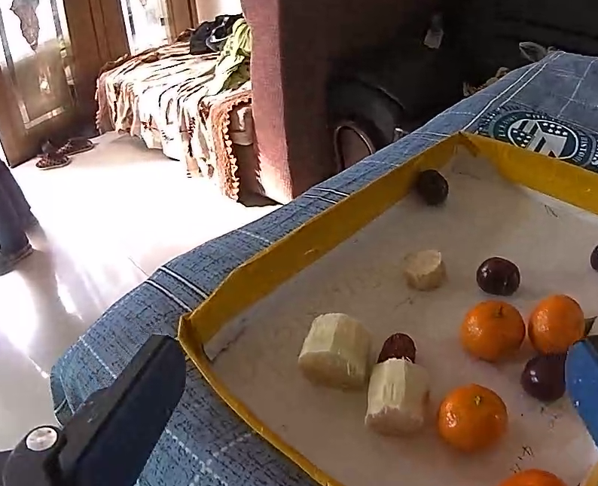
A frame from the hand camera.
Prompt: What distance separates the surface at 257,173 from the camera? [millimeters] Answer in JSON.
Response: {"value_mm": 1728}

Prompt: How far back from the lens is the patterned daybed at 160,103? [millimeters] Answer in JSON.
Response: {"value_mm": 1931}

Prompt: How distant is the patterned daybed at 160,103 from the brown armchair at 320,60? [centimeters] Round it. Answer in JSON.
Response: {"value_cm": 87}

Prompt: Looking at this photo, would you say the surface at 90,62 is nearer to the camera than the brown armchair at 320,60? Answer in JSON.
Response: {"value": false}

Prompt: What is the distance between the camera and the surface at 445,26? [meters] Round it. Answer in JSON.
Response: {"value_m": 1.58}

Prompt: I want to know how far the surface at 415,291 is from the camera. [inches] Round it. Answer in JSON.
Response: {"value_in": 12}

